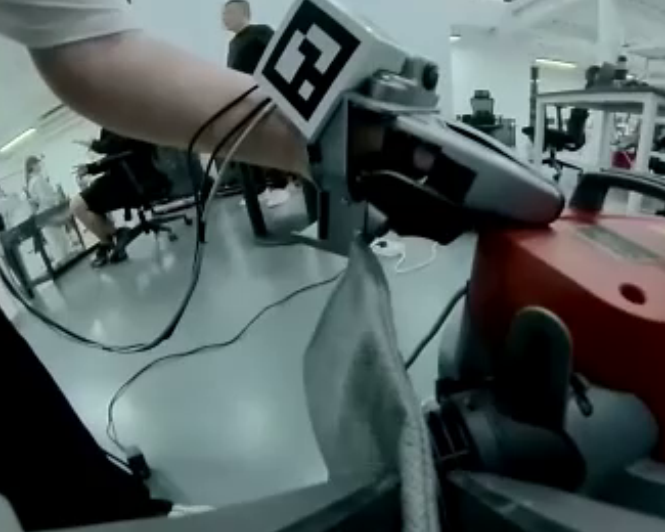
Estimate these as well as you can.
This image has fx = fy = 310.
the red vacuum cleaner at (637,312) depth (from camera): 8.2 centimeters
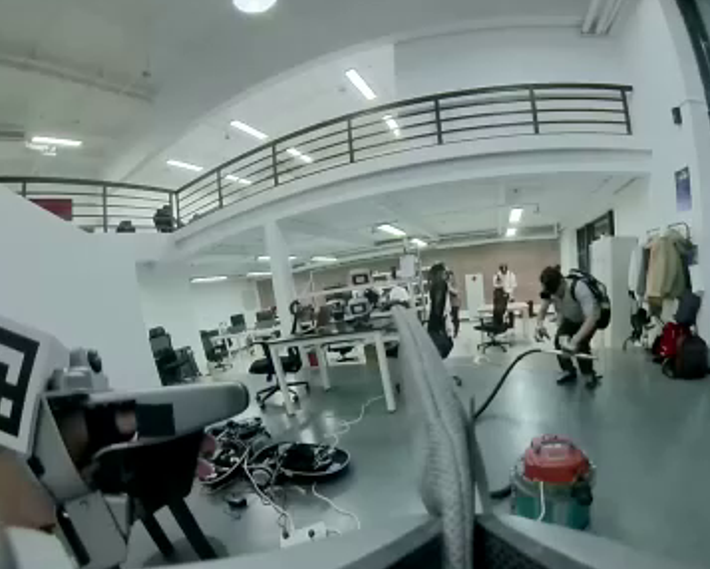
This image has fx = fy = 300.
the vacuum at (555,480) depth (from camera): 66.5 centimeters
